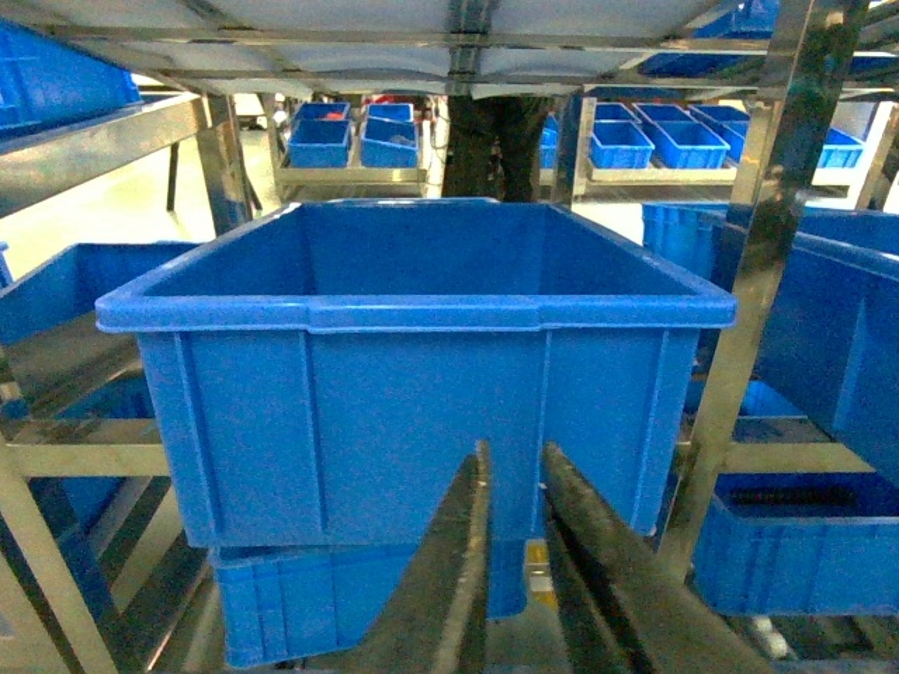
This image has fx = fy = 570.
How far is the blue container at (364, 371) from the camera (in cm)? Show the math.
Real size ~ 30.3 cm
Edge pixels: (149, 376), (690, 365)
Apparent size = sqrt((690 - 149)**2 + (376 - 365)**2) = 541 px
Distance = focal length * real size / apparent size = 570 * 30.3 / 541 = 31.9 cm
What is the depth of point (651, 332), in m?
0.312
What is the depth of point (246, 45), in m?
0.603
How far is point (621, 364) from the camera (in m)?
0.321
